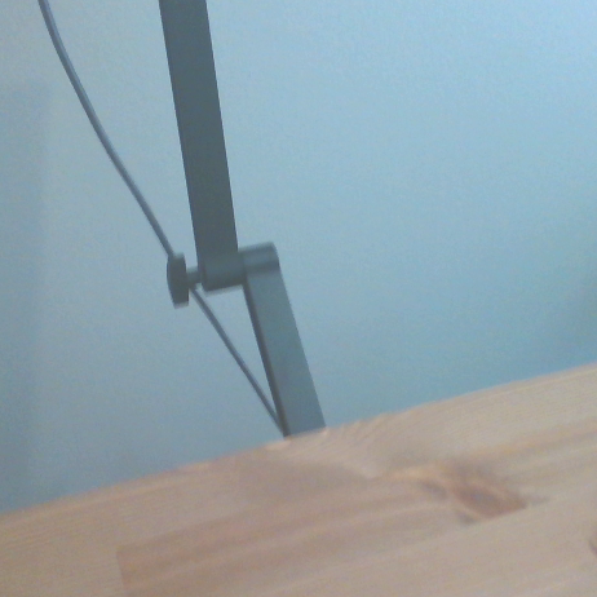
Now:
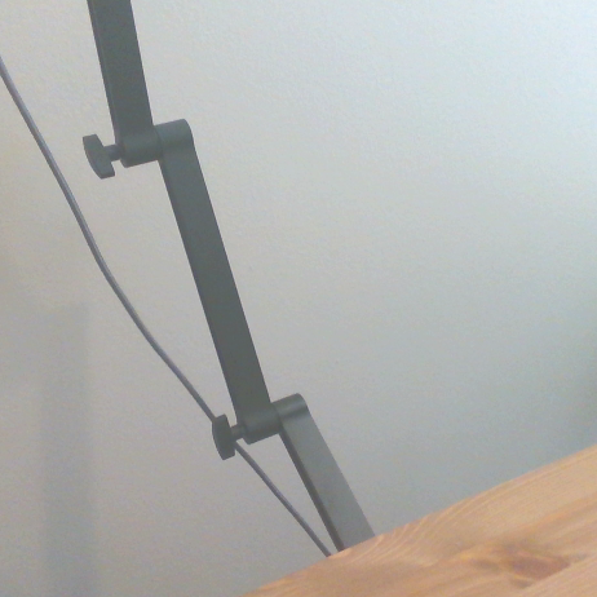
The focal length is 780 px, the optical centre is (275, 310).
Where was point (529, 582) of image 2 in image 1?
[476, 518]
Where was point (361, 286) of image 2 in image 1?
[368, 133]
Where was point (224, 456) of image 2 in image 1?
[175, 301]
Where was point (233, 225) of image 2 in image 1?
[230, 34]
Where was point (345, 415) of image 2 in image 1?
[323, 274]
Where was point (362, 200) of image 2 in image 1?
[390, 30]
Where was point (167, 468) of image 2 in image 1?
[119, 299]
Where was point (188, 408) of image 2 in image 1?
[149, 240]
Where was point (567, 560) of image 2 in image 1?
[525, 500]
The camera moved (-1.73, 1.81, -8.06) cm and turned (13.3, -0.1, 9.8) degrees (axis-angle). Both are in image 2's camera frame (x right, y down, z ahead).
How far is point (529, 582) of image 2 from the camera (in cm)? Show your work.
In image 1: (476, 518)
Lens distortion: small
Corrected for the turn = (476, 518) rotated by (-13.3, 0.1, -9.8) degrees = (548, 685)
Disparity in y = 685 - 582 = 103 px
Pixels from centre = 685 - 310 = 375 px
Depth = (focal length × move down - pixels from centre × move ahead) / disparity = (780 × 1.81 - 375 × (-8.06)) / 103 = (1411.8 - (-3022.5)) / 103 = 4434.3 / 103 = 43.1 cm
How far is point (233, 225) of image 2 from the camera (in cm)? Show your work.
In image 1: (230, 34)
Lens distortion: small
Corrected for the turn = (230, 34) rotated by (-13.3, 0.1, -9.8) degrees = (205, 235)
Disparity in x = 205 - 233 = -28 px
Pixels from centre = 205 - 275 = -70 px
Depth = (focal length × move right - pixels from centre × move ahead) / disparity = (780 × (-1.73) - (-70) × (-8.06)) / (-28) = (-1349.4 - 564.2) / (-28) = -1913.6 / (-28) = 68.3 cm
